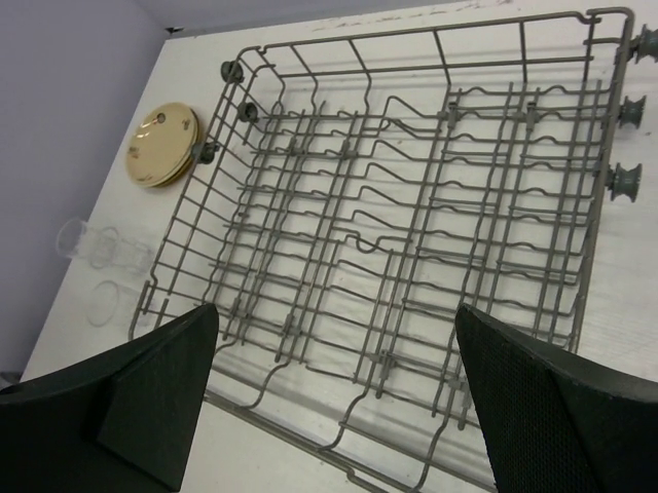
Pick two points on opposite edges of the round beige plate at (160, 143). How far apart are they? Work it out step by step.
Actual span ~ 15.4 cm
Opposite edges: (132, 180), (190, 109)
Span in the image = sqrt((190 - 132)**2 + (180 - 109)**2) = 92 px
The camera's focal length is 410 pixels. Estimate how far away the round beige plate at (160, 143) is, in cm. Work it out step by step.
Distance from the camera = focal length * actual span / span in the image = 410 * 15.4 / 92 = 68.6 cm
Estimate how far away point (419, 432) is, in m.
0.39
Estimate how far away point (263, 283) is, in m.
0.52
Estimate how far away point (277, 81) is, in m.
0.62
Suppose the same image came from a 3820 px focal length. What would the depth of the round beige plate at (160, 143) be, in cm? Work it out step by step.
Distance from the camera = focal length * actual span / span in the image = 3820 * 15.4 / 92 = 639.4 cm
